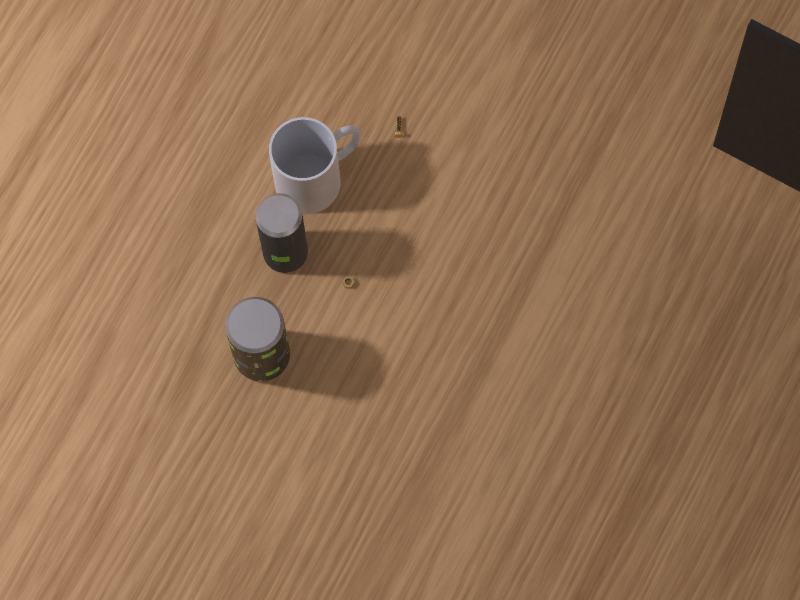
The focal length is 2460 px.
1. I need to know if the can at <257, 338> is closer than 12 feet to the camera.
yes
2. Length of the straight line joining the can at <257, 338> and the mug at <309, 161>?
0.9 feet
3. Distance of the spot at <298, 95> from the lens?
9.7 feet
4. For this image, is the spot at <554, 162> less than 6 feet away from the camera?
no
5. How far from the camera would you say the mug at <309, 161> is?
9.6 feet
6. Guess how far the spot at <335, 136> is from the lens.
9.3 feet
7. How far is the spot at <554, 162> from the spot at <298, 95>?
1.0 feet
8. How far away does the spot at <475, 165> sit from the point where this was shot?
9.6 feet
